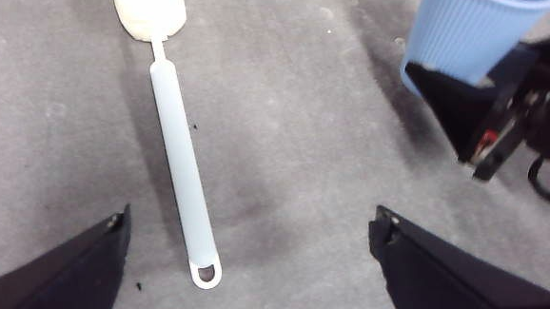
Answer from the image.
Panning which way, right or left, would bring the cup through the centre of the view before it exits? right
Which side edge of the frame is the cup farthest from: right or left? left
